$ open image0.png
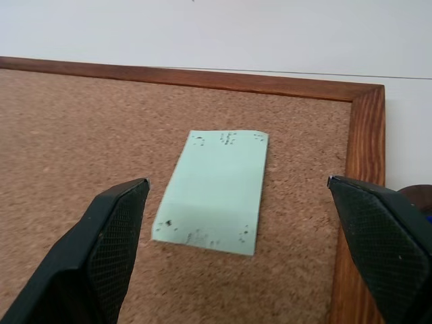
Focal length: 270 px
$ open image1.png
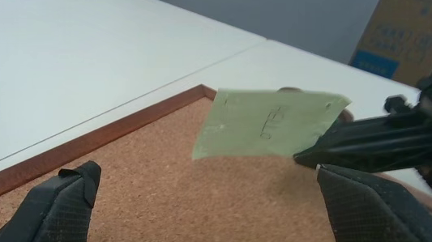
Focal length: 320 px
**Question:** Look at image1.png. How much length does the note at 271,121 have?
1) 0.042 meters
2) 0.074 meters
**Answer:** 2

